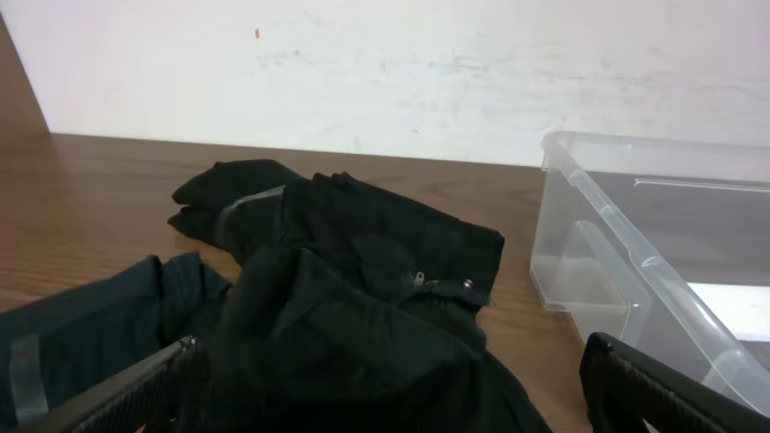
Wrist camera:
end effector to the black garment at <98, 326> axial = 12.2cm
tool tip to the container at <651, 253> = 16.4cm
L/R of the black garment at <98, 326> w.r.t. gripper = Left
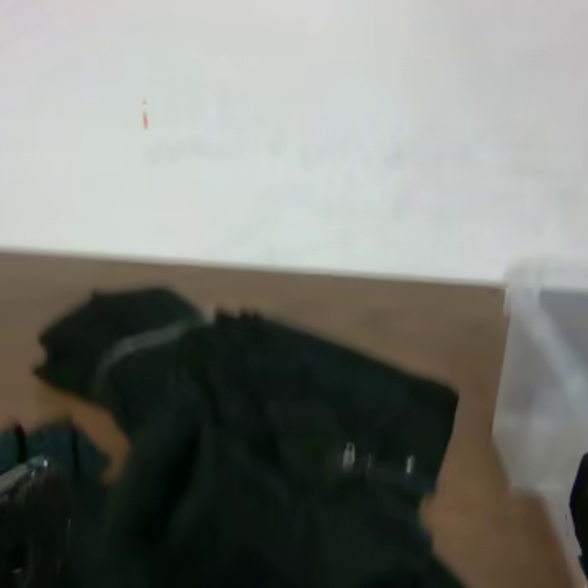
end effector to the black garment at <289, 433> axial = 18.5cm
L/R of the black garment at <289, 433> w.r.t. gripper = Left
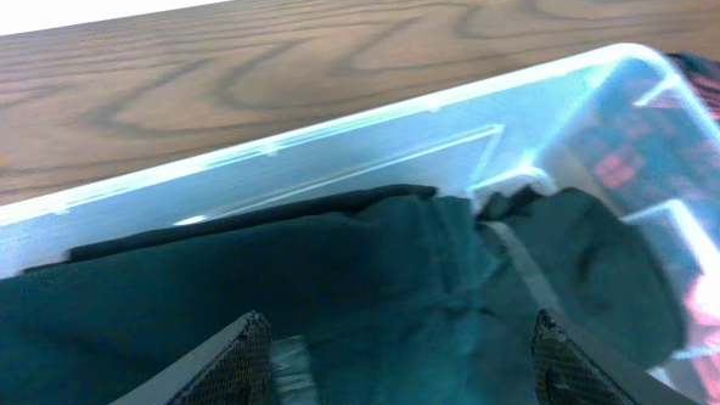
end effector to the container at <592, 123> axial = 19.2cm
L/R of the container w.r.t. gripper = Right
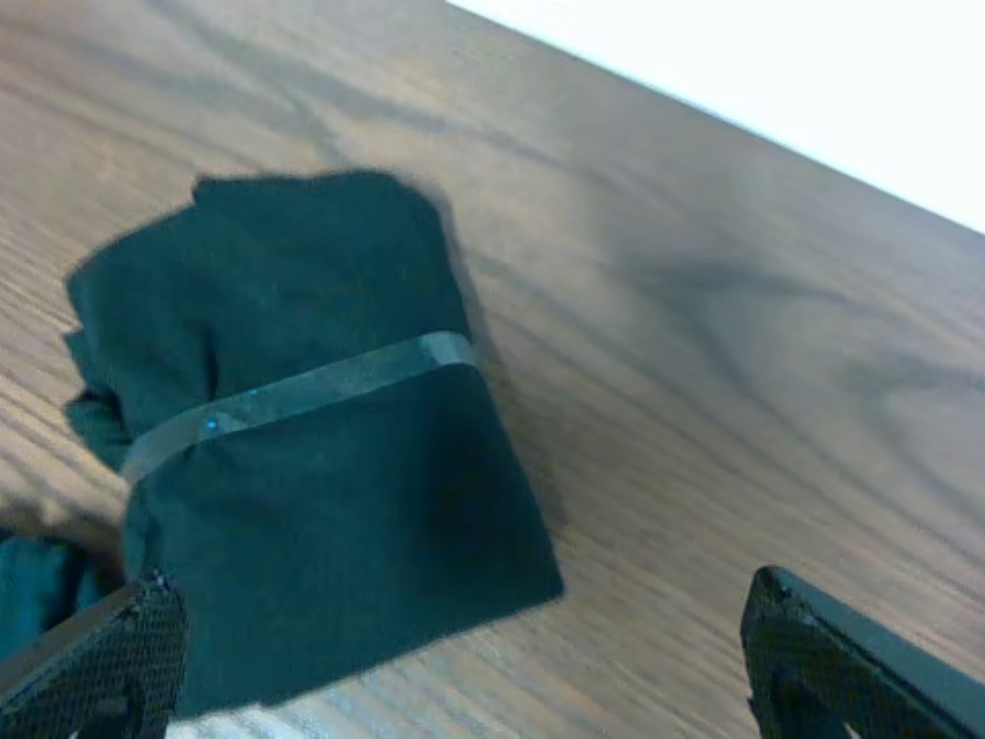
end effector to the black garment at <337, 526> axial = 9.3cm
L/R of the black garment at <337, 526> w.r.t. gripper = Left
